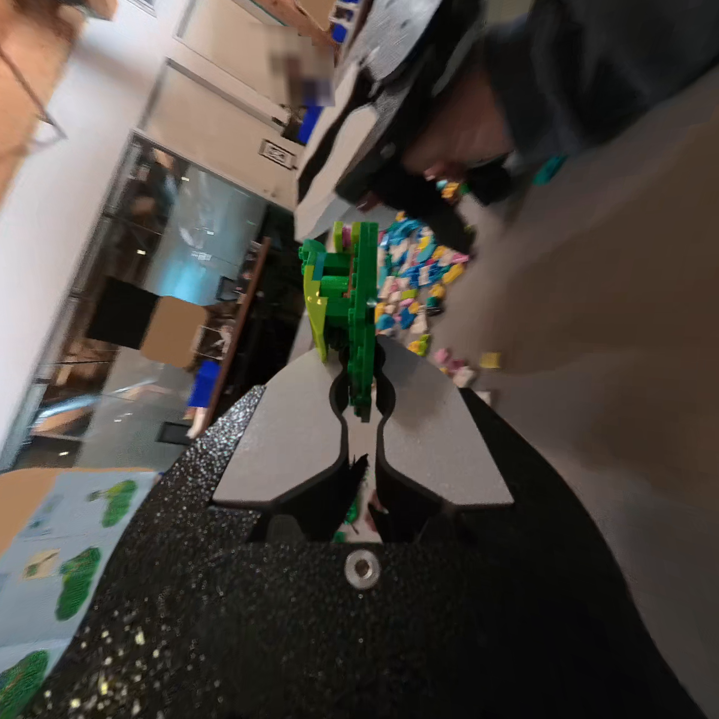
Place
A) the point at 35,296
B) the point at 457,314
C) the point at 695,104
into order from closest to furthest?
1. the point at 695,104
2. the point at 457,314
3. the point at 35,296

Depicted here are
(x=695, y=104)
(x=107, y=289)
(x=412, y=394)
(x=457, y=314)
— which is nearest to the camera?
(x=412, y=394)

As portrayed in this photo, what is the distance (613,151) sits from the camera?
0.146 metres

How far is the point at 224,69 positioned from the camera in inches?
143.25

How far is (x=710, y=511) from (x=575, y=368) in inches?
2.36

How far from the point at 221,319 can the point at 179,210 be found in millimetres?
2459

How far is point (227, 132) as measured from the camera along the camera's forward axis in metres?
3.683

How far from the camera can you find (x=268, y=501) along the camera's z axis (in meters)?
0.063

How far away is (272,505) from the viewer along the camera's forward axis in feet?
0.205

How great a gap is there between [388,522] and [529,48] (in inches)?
10.14

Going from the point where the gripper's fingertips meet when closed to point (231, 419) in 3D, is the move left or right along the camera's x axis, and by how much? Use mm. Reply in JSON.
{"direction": "left", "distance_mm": 35}

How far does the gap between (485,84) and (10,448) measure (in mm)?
4551

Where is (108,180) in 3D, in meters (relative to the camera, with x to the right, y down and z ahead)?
(-2.647, -1.882, 3.175)

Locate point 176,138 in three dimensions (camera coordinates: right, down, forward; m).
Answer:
(-2.098, -2.536, 3.460)

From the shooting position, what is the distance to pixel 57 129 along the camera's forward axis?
2866mm

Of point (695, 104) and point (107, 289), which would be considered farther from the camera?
point (107, 289)

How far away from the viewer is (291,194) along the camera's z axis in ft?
13.073

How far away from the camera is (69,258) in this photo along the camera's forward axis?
305.1 centimetres

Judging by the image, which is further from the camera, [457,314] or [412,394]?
[457,314]

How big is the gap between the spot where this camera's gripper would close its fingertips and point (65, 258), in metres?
4.265

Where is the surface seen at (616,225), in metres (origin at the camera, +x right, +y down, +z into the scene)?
(0.114, -0.060, 0.134)

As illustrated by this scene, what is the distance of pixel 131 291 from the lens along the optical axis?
4.612ft

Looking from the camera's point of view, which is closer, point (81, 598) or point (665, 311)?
point (665, 311)

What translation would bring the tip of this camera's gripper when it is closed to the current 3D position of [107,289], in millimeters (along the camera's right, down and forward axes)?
(-1114, -301, 1189)

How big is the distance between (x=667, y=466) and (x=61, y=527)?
0.592 m

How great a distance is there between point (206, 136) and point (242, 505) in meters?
4.780

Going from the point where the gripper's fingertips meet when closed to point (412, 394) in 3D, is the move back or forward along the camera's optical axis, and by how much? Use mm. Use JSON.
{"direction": "back", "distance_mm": 51}
